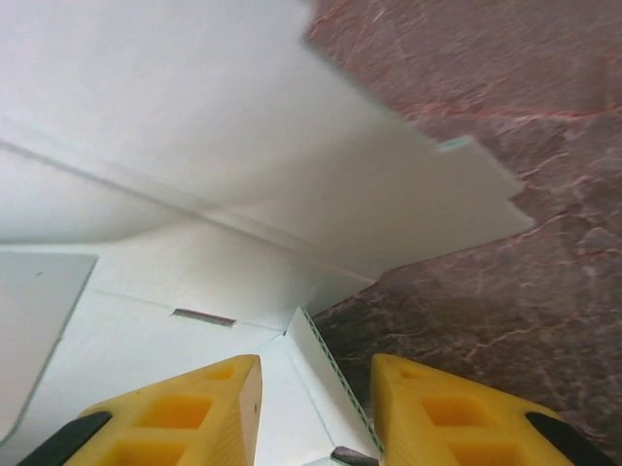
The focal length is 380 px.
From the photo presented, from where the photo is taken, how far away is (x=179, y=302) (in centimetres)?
10.3

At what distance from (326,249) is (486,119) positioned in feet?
0.16

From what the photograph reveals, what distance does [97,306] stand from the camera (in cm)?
9.7

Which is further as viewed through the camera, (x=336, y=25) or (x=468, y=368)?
(x=336, y=25)

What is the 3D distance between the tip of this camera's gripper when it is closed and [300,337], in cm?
2.0

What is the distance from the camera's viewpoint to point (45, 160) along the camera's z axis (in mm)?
63

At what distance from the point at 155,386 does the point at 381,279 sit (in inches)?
2.43

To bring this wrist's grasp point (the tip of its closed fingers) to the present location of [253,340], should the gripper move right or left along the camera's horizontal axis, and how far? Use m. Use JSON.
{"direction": "left", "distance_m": 0.021}

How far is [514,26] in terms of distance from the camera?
85 mm

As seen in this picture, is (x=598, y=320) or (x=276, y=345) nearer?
(x=598, y=320)

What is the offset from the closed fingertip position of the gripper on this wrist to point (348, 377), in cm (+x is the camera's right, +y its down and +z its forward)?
(1.0, 0.9, 2.0)

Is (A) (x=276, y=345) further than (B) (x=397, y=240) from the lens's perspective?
Yes

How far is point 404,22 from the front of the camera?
102mm

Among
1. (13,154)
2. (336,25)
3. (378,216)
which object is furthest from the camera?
(336,25)

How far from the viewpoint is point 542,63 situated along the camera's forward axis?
82 millimetres

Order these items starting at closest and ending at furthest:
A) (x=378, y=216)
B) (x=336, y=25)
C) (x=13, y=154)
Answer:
(x=13, y=154)
(x=378, y=216)
(x=336, y=25)

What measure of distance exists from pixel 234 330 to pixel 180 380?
4.4 centimetres

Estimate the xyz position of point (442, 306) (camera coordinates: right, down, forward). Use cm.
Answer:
(3.2, 1.9, 9.6)

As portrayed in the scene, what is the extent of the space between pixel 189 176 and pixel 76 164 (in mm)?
18

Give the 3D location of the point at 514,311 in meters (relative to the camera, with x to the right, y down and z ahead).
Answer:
(0.045, 0.018, 0.086)

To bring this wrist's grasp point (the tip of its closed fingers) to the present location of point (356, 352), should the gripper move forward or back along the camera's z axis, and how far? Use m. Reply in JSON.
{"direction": "forward", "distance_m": 0.018}

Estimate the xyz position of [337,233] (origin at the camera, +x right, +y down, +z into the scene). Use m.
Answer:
(0.005, 0.001, 0.090)

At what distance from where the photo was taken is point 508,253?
8.6cm

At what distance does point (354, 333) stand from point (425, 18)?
88mm

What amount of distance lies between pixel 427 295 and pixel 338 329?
0.03m

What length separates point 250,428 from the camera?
3.12 inches

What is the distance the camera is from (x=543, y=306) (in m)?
0.08
